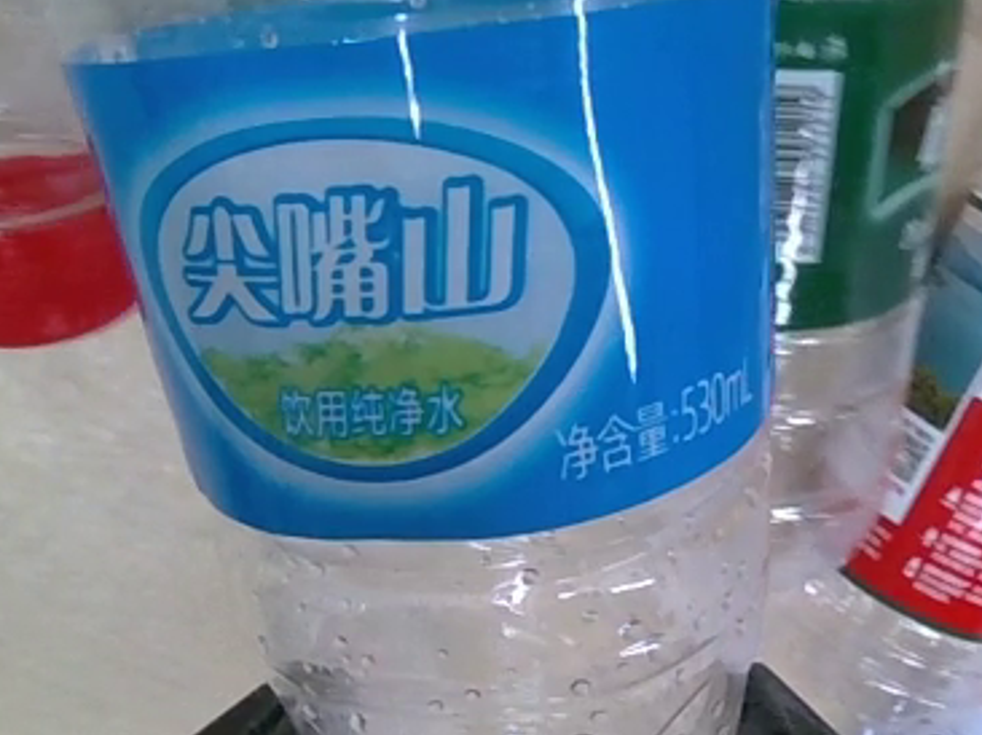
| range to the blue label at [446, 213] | 8.5 cm. |
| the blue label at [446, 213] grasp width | 5.3 cm. |
